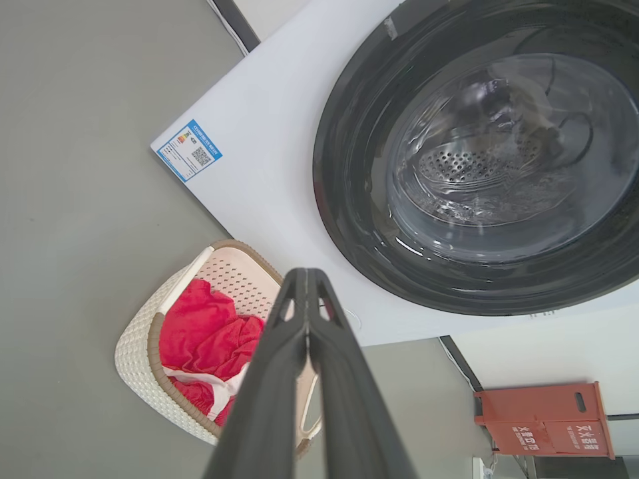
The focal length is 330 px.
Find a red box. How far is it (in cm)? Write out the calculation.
Pixel: (544, 421)
Edge pixels: (488, 429), (607, 420)
Size in the image = √((607 - 488)² + (429 - 420)²) = 119 px
True size ≈ 49.6 cm
Distance = focal length · true size / size in the image = 330 · 49.6 / 119 = 137.5 cm
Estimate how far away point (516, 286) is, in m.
0.515
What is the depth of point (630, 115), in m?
0.346
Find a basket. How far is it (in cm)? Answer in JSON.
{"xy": [227, 265], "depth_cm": 52.6}
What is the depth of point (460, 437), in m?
1.342
